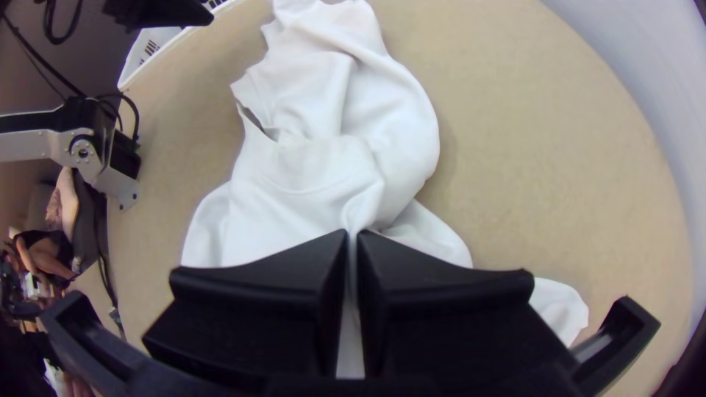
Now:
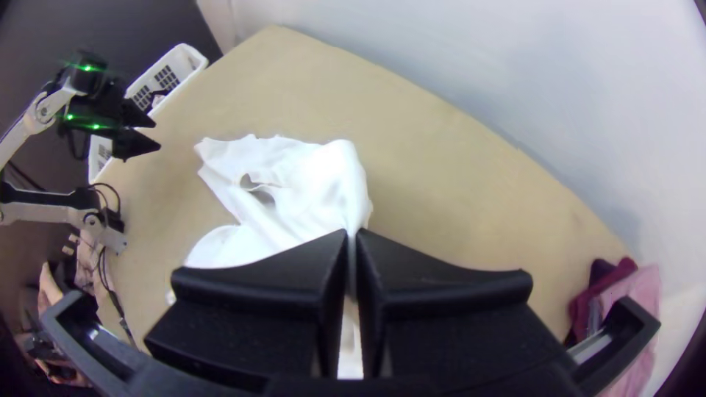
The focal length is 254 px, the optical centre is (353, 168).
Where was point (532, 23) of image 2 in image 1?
out of view
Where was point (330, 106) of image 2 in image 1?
[557, 78]
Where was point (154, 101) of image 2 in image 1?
out of view
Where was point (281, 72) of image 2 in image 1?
out of view
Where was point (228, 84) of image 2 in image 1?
out of view
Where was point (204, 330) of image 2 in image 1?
on the gripper
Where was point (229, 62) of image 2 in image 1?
out of view
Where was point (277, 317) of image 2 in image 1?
on the gripper
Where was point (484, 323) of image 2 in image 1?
on the gripper
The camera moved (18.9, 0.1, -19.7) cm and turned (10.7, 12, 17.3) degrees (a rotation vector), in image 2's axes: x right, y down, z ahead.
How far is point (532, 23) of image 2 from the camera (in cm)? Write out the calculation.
Same point in image 1: out of view, so can't triangulate
Estimated depth ~ 24.7 cm
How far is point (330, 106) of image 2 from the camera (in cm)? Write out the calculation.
Same point in image 1: (557, 78)
Lens distortion: too large to triangulate
Estimated depth ~ 45.8 cm
